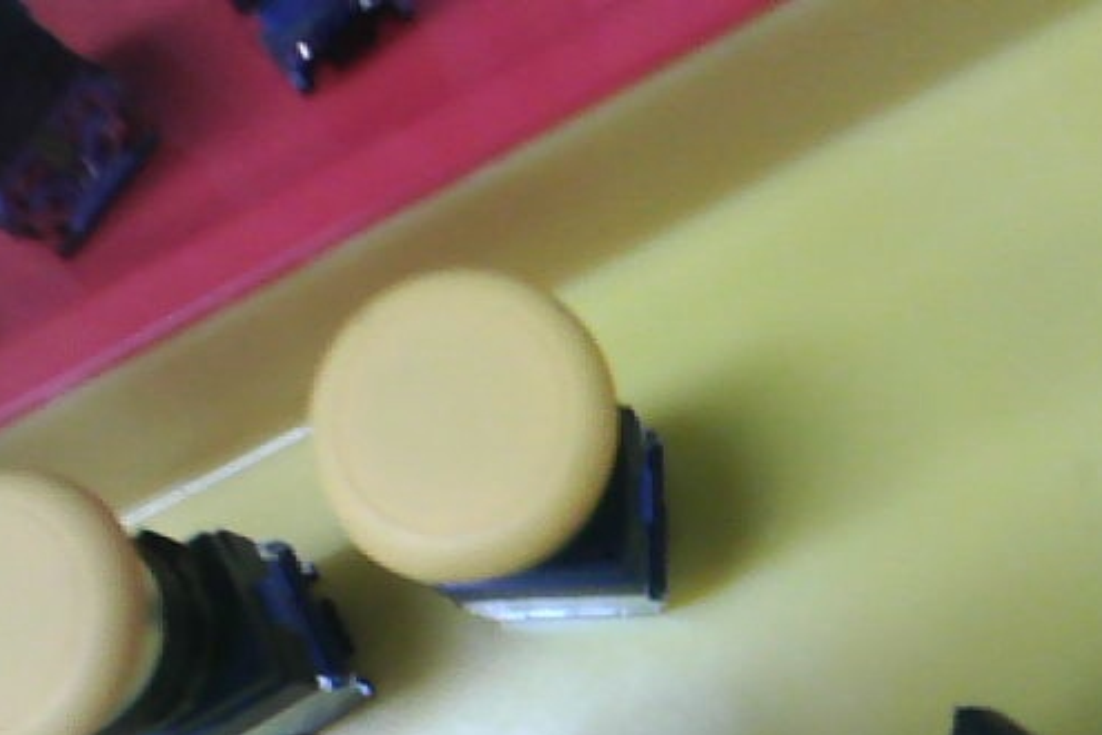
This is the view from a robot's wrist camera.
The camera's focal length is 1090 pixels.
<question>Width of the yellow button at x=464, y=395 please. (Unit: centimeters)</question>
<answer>4 centimeters.</answer>
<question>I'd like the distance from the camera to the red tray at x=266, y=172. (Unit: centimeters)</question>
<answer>23 centimeters.</answer>
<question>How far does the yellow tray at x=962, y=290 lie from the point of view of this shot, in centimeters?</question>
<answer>21 centimeters.</answer>
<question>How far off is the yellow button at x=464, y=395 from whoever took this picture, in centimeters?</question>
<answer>13 centimeters.</answer>
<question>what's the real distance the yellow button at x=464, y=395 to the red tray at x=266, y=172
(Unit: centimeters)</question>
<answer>13 centimeters.</answer>
